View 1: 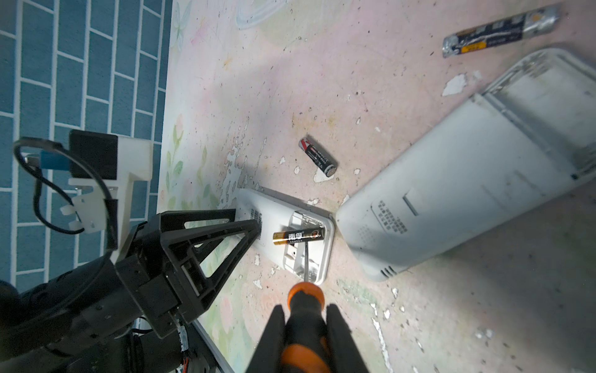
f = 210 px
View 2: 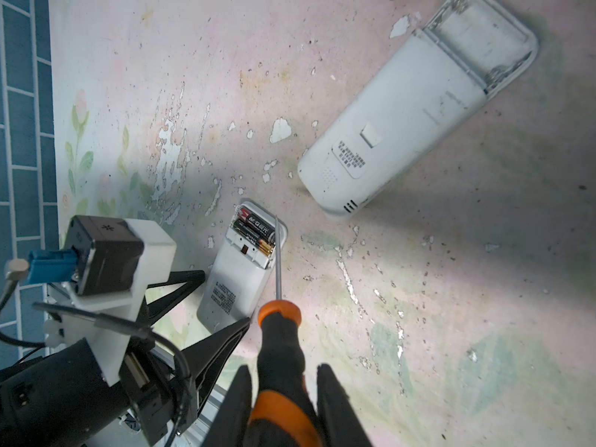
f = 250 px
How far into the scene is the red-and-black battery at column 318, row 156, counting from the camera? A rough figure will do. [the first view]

7 in

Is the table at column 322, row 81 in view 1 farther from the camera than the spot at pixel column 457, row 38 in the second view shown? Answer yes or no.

Yes

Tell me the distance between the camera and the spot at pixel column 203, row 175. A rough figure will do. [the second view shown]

10 in

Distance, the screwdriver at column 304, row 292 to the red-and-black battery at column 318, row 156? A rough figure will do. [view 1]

4 in

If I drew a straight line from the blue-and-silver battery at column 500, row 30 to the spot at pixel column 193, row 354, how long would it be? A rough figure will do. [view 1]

18 in

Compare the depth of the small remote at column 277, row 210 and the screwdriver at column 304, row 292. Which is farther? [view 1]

The small remote

